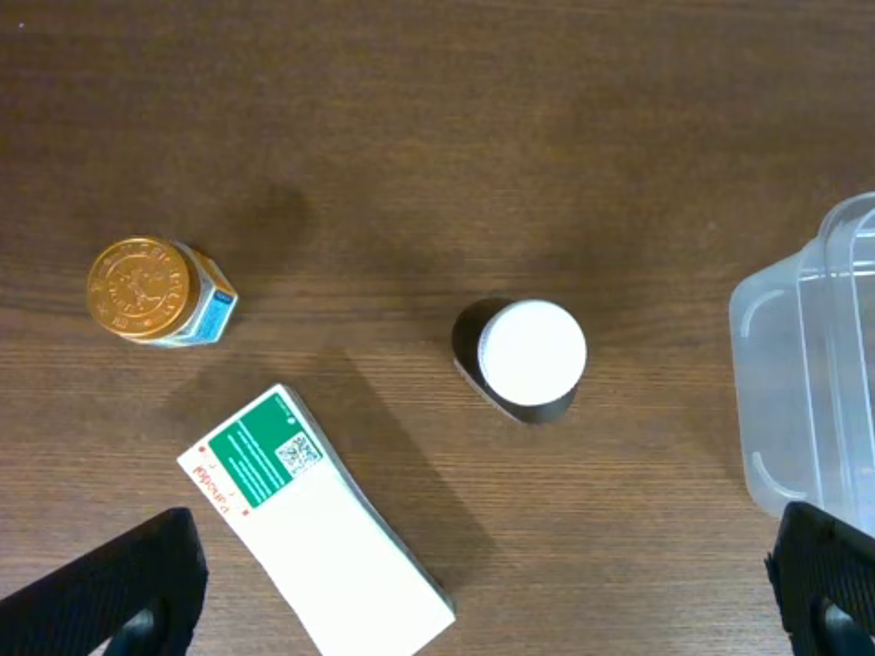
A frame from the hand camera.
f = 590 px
If the gold-lidded jar is dragged toward the white cap near 531,338, which side of the gold-lidded jar trails, left or right?
left
Tapping the gold-lidded jar on its right side as the camera sees it: will that move the gold-lidded jar away from the white cap near 531,338?
yes
